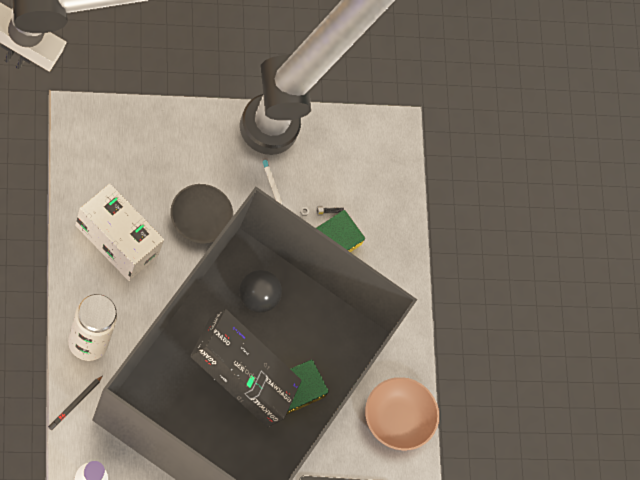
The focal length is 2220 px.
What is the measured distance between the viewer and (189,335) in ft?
11.325

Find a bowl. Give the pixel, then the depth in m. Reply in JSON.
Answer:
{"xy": [201, 212], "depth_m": 3.525}

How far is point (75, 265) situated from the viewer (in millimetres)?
3459

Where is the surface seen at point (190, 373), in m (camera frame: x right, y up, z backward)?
(-0.200, -0.206, -3.431)

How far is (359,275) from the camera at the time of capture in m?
3.406

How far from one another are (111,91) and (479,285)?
813 millimetres

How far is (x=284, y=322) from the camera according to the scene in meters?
3.489

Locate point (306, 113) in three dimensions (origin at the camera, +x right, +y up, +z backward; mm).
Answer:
(-21, 197, -3453)

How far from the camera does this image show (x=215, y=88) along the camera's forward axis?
14.385ft

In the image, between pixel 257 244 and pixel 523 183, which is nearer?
pixel 257 244

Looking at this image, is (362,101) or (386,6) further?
(362,101)

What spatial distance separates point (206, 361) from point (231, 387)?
5.8 centimetres

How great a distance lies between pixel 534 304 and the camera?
14.290ft

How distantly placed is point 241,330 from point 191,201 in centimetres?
27.8

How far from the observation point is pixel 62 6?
3.047 meters

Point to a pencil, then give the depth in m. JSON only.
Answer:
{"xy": [75, 403], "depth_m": 3.375}

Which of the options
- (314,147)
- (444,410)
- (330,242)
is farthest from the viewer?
(444,410)

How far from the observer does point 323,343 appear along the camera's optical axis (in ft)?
11.447

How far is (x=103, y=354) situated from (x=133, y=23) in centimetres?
115.9
